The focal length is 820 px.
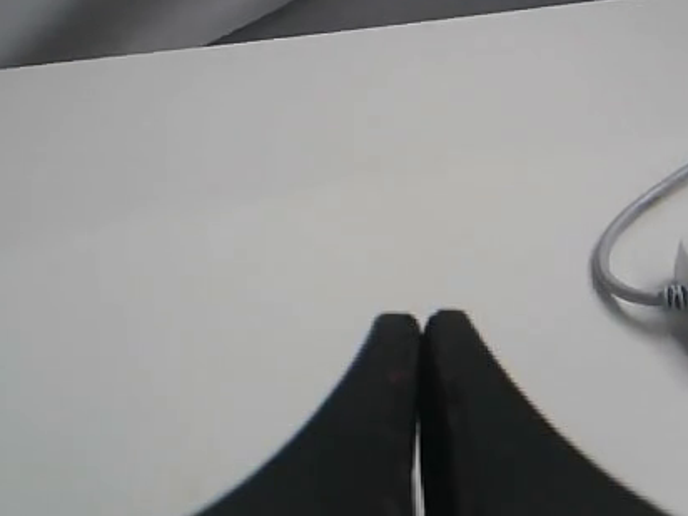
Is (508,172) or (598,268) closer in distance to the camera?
(598,268)

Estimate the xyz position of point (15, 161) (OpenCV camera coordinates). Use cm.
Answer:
(-21.5, -6.5, 56.3)

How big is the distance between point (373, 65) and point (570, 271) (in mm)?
282

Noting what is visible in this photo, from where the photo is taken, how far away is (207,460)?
0.346 meters

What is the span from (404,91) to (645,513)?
537mm

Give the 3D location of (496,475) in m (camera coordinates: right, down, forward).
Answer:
(0.014, 0.019, 0.075)

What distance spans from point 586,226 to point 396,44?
0.932ft

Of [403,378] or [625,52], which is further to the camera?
[625,52]

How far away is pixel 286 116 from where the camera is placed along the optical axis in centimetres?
57.4

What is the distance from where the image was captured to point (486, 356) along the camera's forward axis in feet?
0.332

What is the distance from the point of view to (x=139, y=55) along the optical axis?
685 mm

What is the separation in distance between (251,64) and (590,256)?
34.4 centimetres

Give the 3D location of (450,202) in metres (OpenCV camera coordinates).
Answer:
(0.061, -0.031, 0.467)

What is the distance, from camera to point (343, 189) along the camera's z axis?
0.491m

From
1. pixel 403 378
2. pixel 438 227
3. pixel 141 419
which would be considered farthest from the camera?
pixel 438 227

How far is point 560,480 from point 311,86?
0.557 metres

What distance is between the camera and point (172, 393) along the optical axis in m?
0.377

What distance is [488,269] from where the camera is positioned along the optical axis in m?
0.417

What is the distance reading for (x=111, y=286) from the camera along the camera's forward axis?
443 mm

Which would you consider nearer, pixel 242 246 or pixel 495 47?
pixel 242 246

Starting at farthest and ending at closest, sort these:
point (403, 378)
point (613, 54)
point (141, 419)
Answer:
1. point (613, 54)
2. point (141, 419)
3. point (403, 378)

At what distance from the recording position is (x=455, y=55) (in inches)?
24.63
